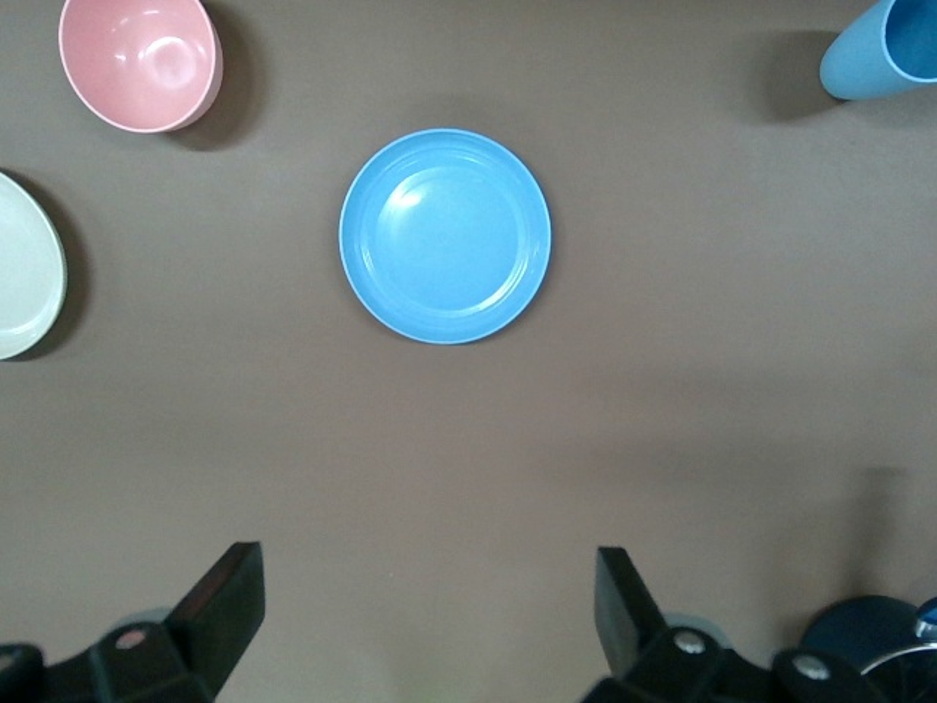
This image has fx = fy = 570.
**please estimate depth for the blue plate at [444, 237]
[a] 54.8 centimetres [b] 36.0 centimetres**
a

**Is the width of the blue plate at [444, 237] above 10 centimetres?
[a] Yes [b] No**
a

